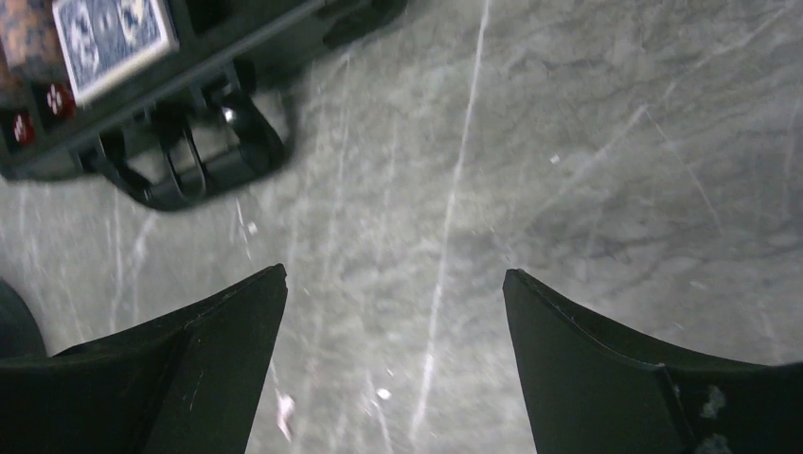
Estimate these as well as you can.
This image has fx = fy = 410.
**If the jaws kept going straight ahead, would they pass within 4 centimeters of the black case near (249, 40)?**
No

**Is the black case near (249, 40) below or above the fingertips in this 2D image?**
Above

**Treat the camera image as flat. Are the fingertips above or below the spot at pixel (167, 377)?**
Above

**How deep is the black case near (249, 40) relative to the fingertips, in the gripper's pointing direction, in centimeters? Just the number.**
12.7

